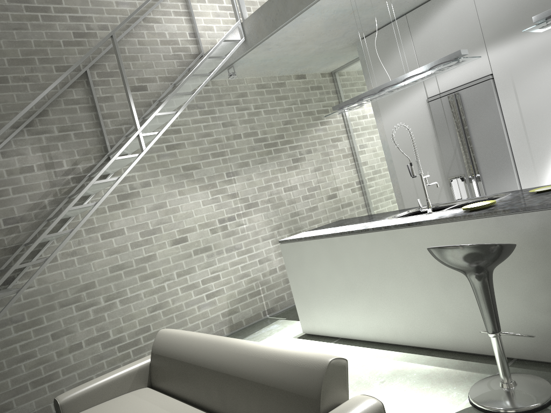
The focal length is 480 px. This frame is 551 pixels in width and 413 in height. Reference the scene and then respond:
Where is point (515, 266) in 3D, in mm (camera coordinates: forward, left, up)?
(2919, -1466, -370)

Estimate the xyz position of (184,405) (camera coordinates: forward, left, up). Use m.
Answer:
(2.73, 0.52, -1.14)

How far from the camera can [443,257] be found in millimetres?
2561

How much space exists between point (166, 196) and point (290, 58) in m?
2.26

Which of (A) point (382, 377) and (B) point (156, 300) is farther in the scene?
(B) point (156, 300)

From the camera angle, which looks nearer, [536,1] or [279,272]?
[536,1]

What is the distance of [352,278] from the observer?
4050mm

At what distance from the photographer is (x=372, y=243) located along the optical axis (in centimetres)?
379

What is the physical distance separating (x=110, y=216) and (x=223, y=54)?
7.17ft

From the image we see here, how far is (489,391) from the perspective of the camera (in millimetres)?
2661

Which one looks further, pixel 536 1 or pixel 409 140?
pixel 409 140

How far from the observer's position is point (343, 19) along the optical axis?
193 inches

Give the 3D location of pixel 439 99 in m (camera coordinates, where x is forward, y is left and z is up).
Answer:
(5.11, -1.75, 1.14)

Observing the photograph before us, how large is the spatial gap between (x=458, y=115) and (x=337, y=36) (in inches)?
64.3

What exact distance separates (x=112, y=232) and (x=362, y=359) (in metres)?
2.79

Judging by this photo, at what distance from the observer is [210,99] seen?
5815 mm

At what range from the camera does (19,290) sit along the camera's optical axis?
11.7 ft

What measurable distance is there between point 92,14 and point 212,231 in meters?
2.69

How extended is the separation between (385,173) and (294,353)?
4.98m

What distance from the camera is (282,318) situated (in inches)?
222

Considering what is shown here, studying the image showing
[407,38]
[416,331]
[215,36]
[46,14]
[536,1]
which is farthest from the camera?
[215,36]

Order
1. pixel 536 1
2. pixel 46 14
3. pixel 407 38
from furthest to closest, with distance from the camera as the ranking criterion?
pixel 407 38, pixel 46 14, pixel 536 1

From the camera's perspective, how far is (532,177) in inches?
180
